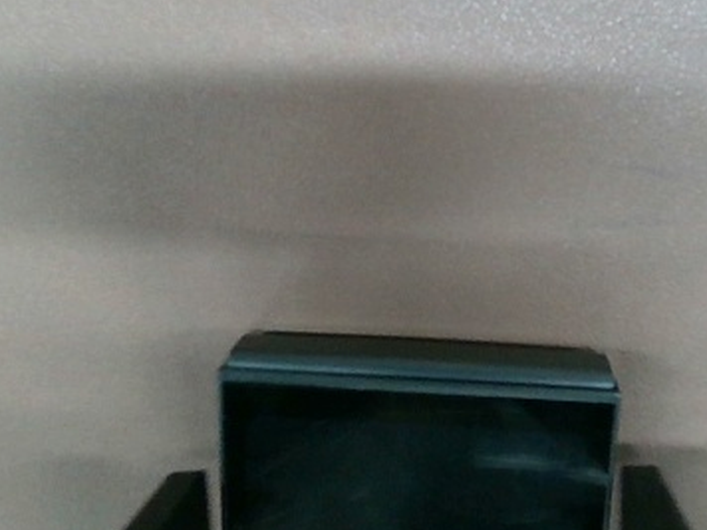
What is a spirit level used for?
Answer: It is used to check whether a surface is perfectly horizontal or vertical.
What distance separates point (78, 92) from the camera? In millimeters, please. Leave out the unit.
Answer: 146
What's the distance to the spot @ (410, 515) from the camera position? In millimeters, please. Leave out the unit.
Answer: 137
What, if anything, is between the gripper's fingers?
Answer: A dark, boxy object with a shiny front is between them, though it isn't clear whether it is being held or is part of the gripper.
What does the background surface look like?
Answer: A plain, pale greyish-beige surface
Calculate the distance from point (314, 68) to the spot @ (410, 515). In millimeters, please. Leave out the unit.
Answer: 81
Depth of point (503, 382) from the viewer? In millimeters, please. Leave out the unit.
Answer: 131
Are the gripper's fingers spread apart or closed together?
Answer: The dark fingers at the bottom edge are spread apart.
